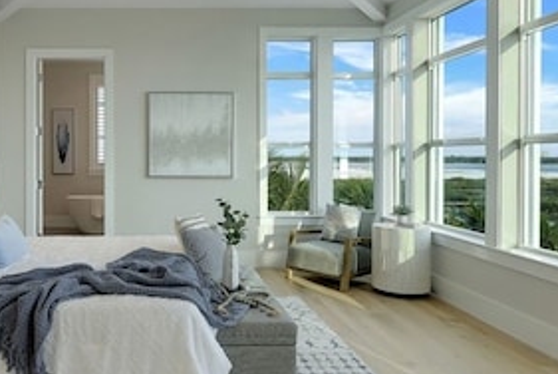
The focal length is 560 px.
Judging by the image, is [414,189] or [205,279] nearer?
[205,279]

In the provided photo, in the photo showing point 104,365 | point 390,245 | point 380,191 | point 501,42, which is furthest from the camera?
point 380,191

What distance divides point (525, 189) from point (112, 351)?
3.35 metres

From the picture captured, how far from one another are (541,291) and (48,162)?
7005 millimetres

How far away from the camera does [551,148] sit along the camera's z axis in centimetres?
429

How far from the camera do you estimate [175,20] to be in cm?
605

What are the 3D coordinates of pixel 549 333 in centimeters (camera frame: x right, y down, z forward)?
(162, 90, 399)

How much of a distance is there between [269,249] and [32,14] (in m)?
3.66

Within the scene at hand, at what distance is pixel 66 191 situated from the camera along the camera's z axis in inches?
337

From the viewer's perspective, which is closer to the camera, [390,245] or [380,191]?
[390,245]

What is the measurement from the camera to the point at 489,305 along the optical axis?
4.63m

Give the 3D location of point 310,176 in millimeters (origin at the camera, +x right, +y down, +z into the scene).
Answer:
(293, -133, 6462)

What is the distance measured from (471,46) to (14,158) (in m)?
4.54

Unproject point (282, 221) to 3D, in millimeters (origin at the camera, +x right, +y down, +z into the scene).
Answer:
(-11, 373, 6381)

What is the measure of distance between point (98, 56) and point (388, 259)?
3608 mm

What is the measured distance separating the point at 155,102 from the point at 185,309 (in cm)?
404

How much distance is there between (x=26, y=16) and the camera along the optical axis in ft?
18.6

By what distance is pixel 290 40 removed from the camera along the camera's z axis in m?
6.38

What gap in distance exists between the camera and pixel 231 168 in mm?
6252

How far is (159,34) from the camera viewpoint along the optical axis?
6.02m

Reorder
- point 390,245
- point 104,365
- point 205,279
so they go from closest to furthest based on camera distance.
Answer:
point 104,365, point 205,279, point 390,245

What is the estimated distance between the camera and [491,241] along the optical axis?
182 inches
